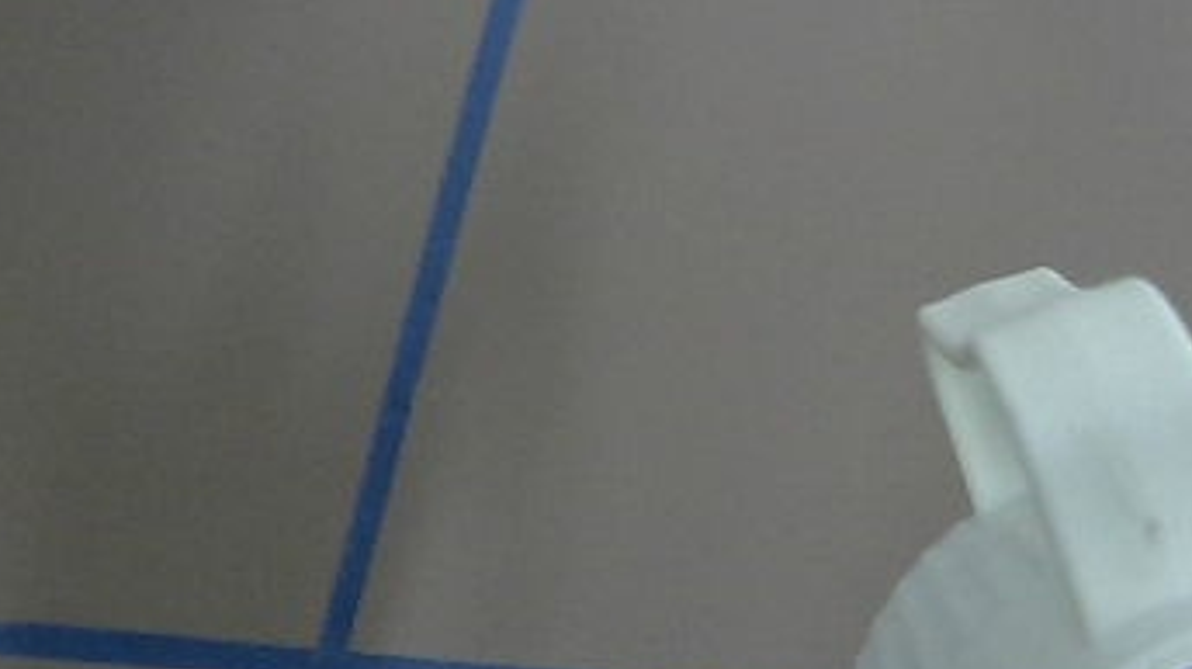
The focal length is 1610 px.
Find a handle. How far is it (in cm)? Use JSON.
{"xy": [1079, 403], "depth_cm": 16.7}
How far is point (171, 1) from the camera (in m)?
0.441
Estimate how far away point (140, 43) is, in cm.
43.8
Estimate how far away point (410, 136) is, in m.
0.480
